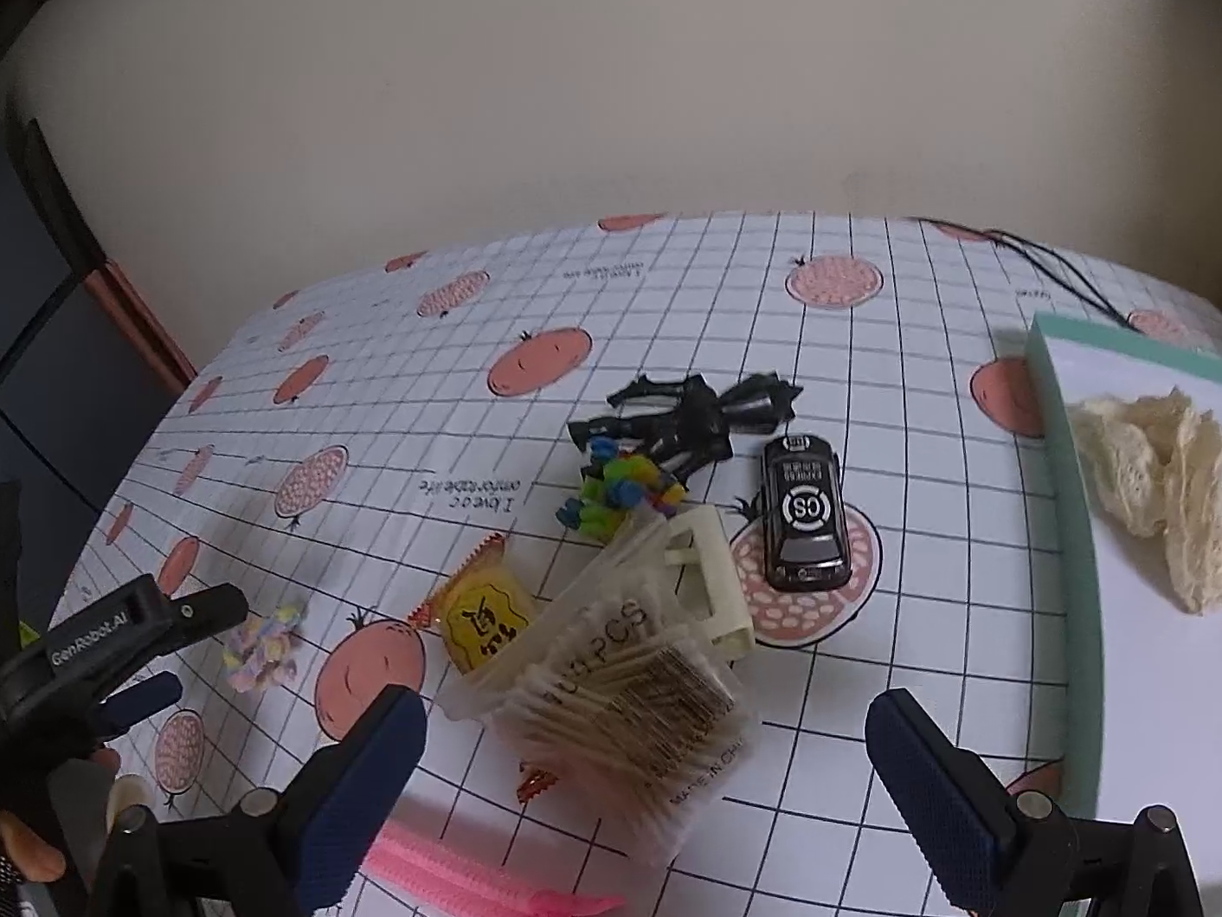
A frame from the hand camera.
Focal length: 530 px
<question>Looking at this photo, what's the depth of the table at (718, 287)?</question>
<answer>Around 12.8 inches</answer>
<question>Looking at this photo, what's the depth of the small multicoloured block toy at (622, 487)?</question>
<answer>Around 7.4 inches</answer>
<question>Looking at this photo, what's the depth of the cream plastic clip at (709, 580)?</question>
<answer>Around 7.0 inches</answer>
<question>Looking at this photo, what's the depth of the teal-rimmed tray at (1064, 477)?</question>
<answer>Around 6.9 inches</answer>
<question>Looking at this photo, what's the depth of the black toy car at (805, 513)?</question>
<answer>Around 7.2 inches</answer>
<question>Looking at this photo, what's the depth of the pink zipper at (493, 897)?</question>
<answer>Around 5.5 inches</answer>
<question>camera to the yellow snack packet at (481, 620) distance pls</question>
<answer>Around 7.6 inches</answer>
